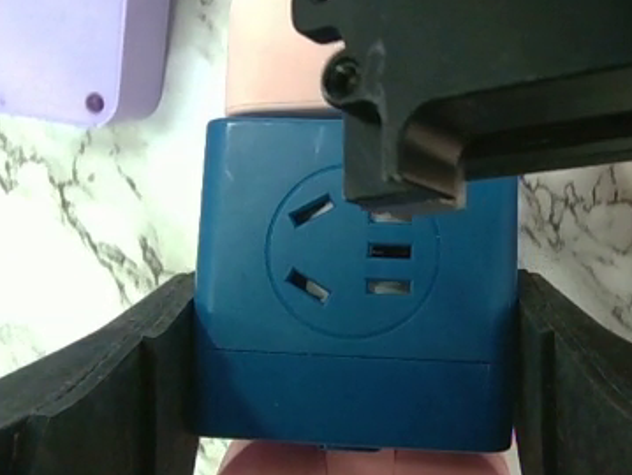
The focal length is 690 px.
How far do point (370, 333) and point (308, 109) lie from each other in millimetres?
43

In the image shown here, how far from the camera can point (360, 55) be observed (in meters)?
0.06

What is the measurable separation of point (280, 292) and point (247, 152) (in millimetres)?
27

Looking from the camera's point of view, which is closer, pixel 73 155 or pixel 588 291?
pixel 588 291

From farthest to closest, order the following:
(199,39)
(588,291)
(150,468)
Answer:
(199,39)
(588,291)
(150,468)

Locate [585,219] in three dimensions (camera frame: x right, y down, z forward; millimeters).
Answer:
(77, -5, 191)

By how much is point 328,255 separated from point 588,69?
0.08 meters

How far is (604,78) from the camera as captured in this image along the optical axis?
0.05 m

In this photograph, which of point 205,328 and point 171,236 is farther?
point 171,236

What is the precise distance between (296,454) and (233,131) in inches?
2.58

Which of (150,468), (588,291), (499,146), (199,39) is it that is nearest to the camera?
(499,146)

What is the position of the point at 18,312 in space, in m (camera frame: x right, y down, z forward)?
(-0.102, 0.025, 0.250)

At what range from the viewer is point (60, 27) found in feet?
0.66

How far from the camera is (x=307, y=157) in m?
0.13

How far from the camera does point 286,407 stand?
0.407 ft

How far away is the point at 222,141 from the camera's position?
13.0 centimetres

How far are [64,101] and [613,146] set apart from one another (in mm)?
177

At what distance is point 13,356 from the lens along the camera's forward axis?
25.1cm

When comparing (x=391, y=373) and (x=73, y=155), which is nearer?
(x=391, y=373)

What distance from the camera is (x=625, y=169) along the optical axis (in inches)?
7.37

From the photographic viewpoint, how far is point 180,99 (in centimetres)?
23.1

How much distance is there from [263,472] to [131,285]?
109 millimetres

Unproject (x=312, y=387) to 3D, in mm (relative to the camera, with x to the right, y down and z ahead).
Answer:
(0, 26, 123)
